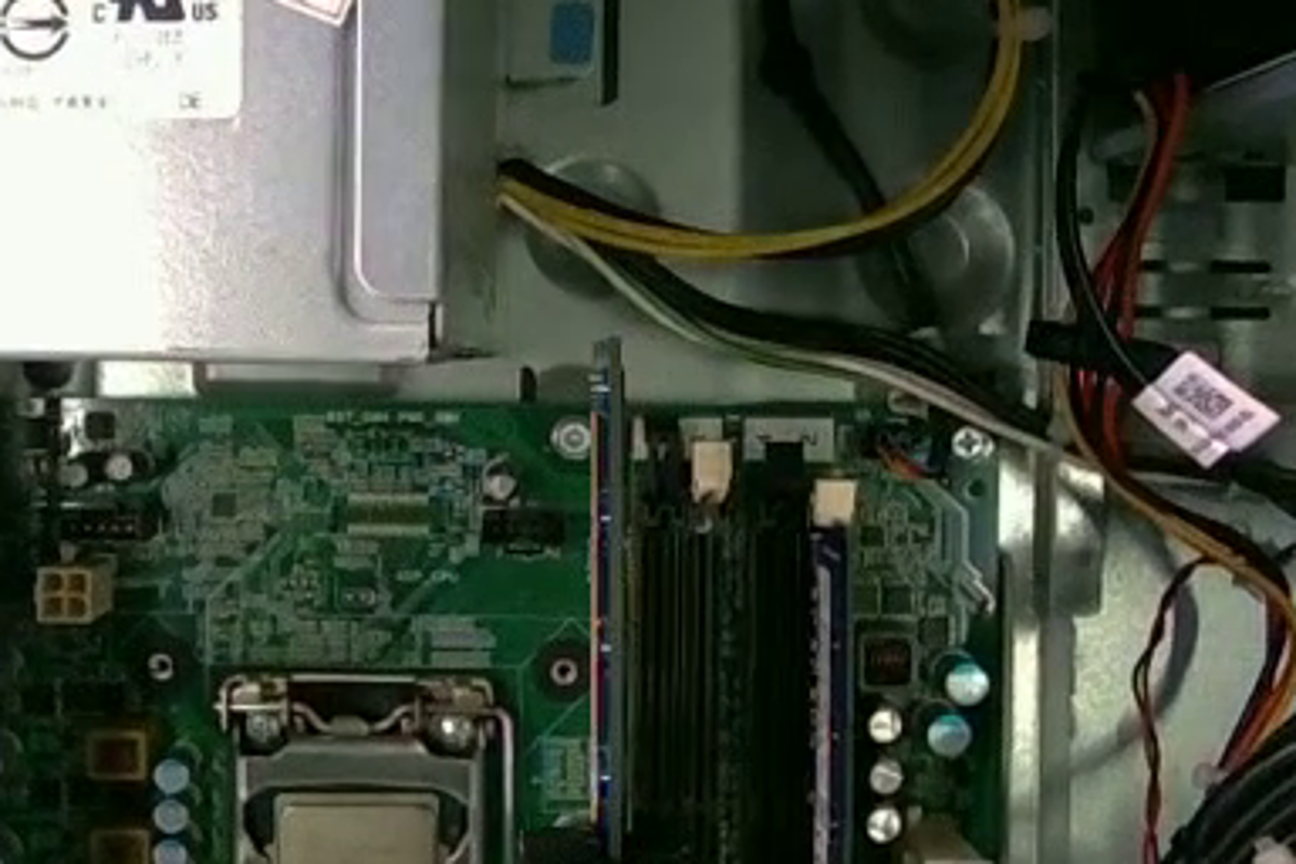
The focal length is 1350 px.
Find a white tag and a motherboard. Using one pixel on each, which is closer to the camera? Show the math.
White tag: at (1193, 403), depth ≈ 16.8 cm
Motherboard: at (119, 713), depth ≈ 24.7 cm
Comparison: 16.8 < 24.7
Closer: white tag
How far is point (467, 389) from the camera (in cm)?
25.3
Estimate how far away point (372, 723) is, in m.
0.245
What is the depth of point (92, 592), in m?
0.238
